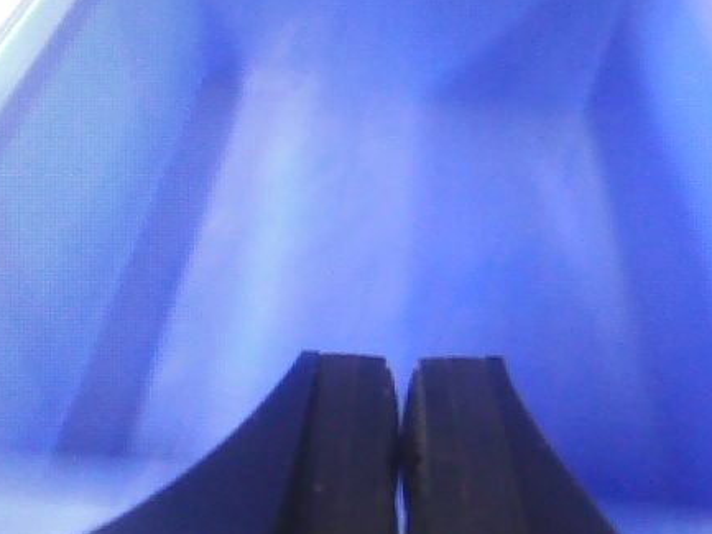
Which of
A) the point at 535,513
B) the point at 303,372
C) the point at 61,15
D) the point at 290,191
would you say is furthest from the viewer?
the point at 290,191

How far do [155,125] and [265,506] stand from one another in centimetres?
47.7

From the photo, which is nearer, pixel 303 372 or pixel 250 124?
pixel 303 372

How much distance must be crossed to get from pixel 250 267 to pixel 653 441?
0.25m

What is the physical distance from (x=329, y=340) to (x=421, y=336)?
0.175 ft

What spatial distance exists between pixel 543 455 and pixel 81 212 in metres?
0.37

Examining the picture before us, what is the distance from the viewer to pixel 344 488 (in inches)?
3.58

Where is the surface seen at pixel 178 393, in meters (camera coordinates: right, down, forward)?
(-0.093, 0.066, 0.437)

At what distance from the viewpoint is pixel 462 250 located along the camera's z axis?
0.52m

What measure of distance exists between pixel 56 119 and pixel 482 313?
0.26 meters

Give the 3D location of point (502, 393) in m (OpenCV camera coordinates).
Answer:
(0.019, 0.017, 0.107)

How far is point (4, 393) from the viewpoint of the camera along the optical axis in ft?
1.17

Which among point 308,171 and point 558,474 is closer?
point 558,474

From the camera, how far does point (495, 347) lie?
469mm

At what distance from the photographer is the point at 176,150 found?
570 mm

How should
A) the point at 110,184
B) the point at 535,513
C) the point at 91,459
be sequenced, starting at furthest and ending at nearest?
the point at 110,184 > the point at 91,459 > the point at 535,513

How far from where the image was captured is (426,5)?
0.58 metres

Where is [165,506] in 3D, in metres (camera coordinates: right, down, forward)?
(-0.018, 0.023, 0.081)

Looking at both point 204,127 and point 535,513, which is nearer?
point 535,513

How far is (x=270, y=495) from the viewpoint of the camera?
82mm

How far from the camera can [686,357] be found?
0.41m

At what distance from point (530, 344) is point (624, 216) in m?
0.12

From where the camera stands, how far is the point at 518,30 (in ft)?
1.94
